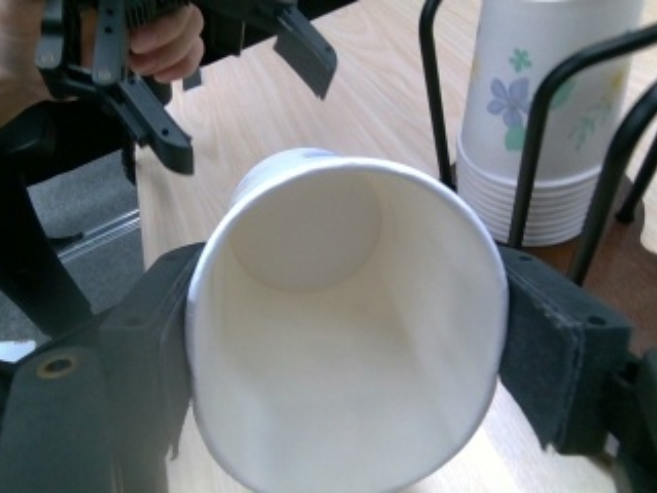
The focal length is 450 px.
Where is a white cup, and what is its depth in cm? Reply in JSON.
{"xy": [350, 292], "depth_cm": 15.5}
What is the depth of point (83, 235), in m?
1.42
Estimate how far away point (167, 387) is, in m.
0.07
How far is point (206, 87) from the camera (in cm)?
45.3
